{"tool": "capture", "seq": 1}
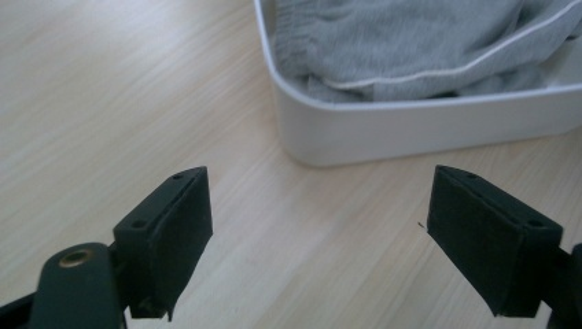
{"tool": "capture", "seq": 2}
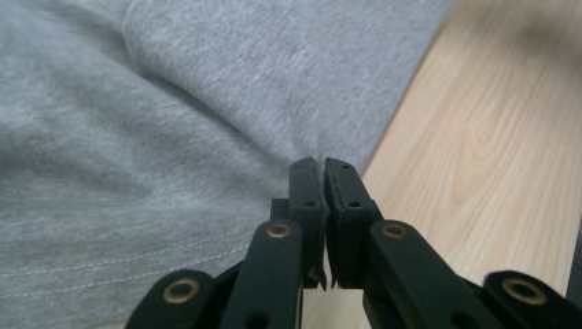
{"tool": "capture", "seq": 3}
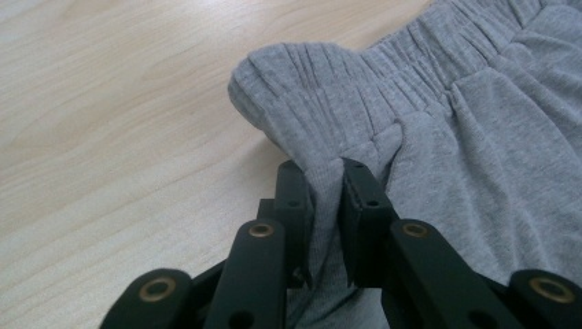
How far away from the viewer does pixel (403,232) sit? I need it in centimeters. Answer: 7.1 cm.
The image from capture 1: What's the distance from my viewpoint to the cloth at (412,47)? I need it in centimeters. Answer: 20.8 cm.
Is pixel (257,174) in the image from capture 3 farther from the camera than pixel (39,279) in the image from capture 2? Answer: Yes.
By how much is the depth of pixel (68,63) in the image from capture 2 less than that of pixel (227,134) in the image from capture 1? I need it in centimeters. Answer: 11.4 cm.
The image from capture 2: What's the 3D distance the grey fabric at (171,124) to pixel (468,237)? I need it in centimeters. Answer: 16.4 cm.
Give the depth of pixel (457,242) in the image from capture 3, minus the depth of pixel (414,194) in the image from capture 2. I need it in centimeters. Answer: -3.5 cm.
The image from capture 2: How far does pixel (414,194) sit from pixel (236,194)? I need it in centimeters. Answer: 10.2 cm.
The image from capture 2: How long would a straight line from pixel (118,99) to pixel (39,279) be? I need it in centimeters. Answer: 7.7 cm.
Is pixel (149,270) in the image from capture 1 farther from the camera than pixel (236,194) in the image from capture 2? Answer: No.
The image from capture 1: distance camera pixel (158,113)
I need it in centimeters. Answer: 26.2 cm.
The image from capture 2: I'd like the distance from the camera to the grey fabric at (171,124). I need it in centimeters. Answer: 12.6 cm.
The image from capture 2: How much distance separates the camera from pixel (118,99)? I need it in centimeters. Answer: 13.2 cm.
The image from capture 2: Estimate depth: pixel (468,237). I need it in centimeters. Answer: 16.3 cm.
